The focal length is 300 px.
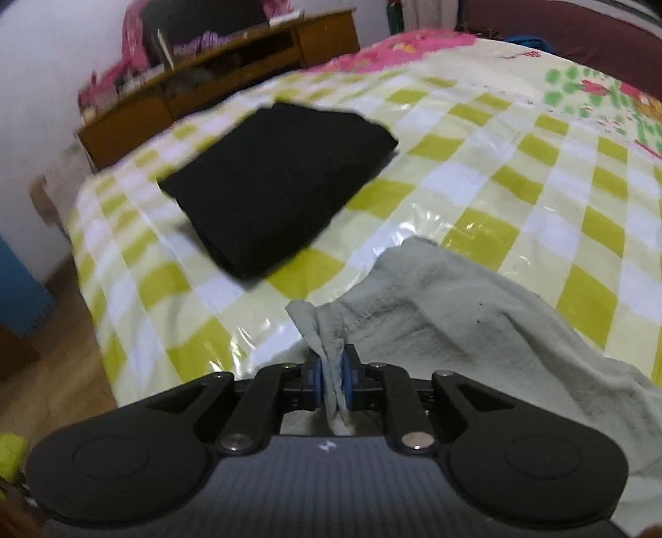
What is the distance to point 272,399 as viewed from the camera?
0.074 metres

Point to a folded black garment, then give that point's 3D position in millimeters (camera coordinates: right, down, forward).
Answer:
[277,182], at (-48, -96, 297)

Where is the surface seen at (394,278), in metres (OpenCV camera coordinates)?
(0.040, 0.000, 0.175)

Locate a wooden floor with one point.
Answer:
[45,381]

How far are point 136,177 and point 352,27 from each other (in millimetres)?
1300

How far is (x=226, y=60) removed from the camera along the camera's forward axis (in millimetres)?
1033

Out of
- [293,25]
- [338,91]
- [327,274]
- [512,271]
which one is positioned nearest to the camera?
[512,271]

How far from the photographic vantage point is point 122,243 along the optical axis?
1.212 feet

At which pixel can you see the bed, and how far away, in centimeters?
(517, 174), 27.8 centimeters

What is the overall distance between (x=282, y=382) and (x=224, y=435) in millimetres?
33

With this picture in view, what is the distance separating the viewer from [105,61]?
903 millimetres

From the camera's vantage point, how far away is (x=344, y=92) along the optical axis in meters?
0.527

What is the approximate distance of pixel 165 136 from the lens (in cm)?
63.6

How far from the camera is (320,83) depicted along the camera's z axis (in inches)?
24.41

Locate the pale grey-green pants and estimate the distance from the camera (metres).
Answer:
[455, 315], 0.156 metres

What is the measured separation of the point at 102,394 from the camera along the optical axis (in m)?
0.848

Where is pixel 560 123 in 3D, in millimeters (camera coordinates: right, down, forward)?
(375, -247, 339)

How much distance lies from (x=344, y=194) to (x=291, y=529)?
0.298m

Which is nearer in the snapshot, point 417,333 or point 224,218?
point 417,333

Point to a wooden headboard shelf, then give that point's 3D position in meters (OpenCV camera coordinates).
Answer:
(215, 75), at (-0.456, -0.842, 1.019)

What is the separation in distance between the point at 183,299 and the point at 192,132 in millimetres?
510
